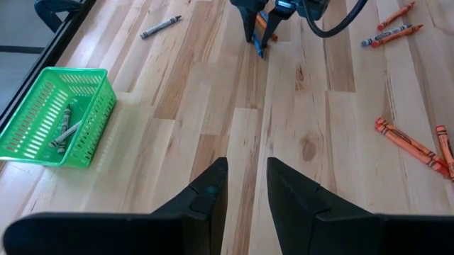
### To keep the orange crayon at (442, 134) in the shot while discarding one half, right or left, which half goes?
left

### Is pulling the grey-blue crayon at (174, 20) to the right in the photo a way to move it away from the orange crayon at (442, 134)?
no

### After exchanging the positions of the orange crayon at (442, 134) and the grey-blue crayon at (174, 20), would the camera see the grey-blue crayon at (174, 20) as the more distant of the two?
no

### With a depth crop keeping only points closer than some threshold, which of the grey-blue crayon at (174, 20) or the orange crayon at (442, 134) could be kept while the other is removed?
the orange crayon

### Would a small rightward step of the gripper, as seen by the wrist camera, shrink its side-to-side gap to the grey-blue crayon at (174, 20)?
no

